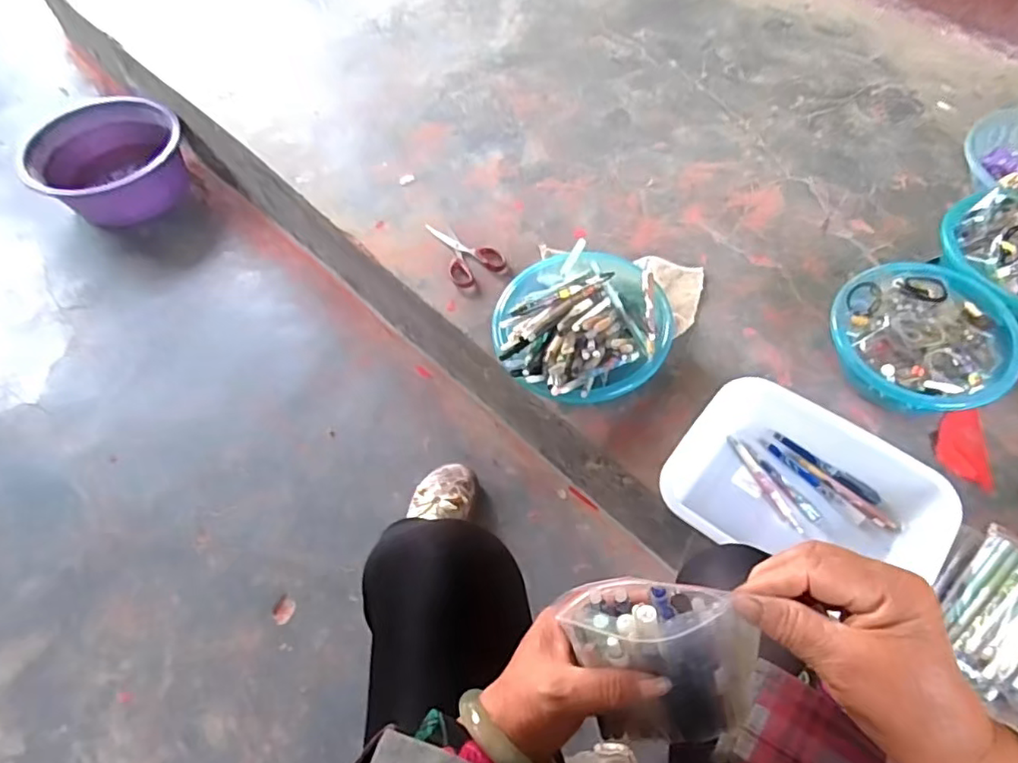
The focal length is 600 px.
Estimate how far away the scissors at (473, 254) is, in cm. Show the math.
Opposite edges: (429, 225), (462, 290)
Actual size across the view ≈ 11.2 cm
Apparent size = √((462 − 429)² + (290 − 225)²) = 73 px
Distance = focal length × actual size ÷ apparent size = 600 × 11.2 ÷ 73 = 92.1 cm
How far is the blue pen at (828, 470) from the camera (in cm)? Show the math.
Opposite edges: (775, 432), (880, 502)
Actual size across the view ≈ 15.4 cm
Apparent size = √((880 − 775)² + (502 − 432)²) = 126 px
Distance = focal length × actual size ÷ apparent size = 600 × 15.4 ÷ 126 = 73.3 cm
